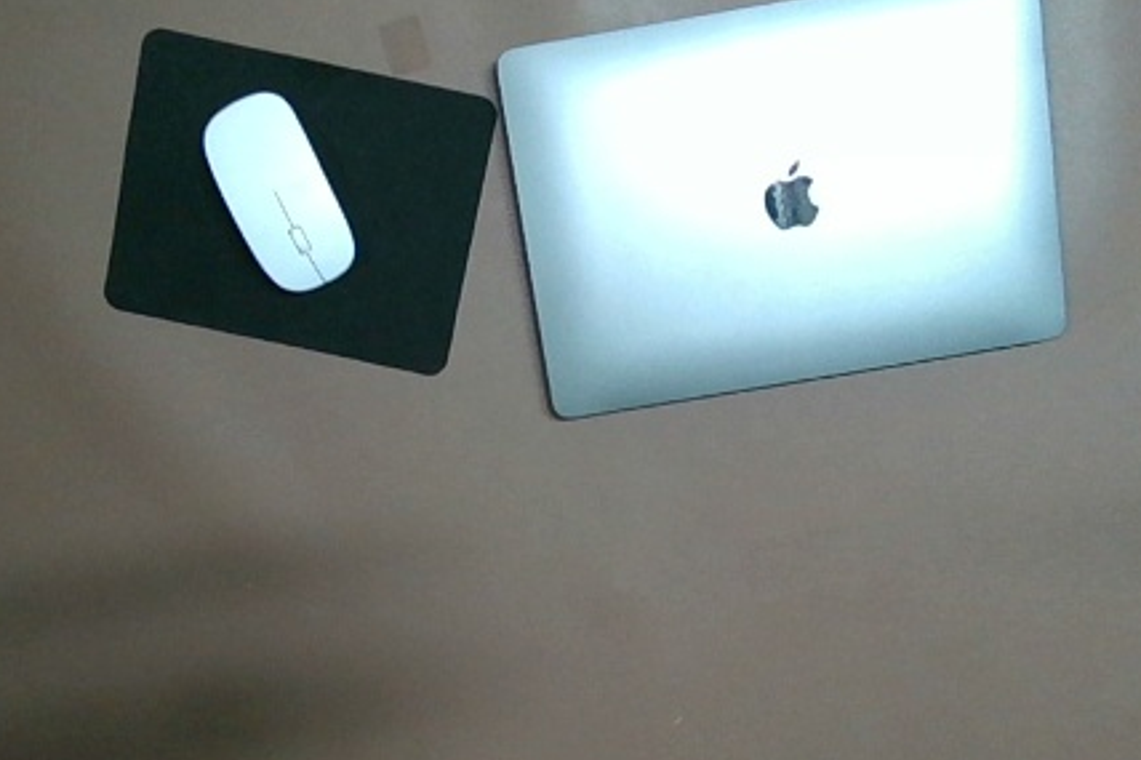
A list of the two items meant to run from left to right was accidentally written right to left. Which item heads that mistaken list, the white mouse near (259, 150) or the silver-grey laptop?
The silver-grey laptop.
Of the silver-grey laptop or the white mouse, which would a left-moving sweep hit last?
The white mouse.
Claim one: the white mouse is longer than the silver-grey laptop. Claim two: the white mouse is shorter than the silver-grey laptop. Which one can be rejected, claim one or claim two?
Claim one.
